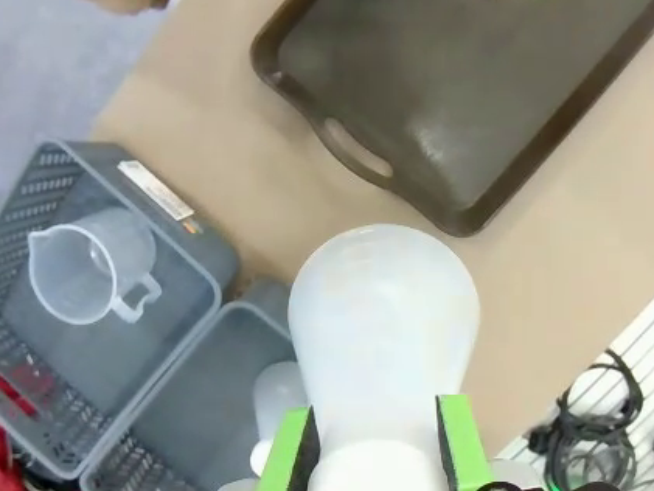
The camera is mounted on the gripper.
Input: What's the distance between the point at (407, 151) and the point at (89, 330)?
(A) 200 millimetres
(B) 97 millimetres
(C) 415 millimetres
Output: (C)
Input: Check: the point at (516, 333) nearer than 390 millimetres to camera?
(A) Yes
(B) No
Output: (B)
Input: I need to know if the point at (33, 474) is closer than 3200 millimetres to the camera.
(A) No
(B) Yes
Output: (B)
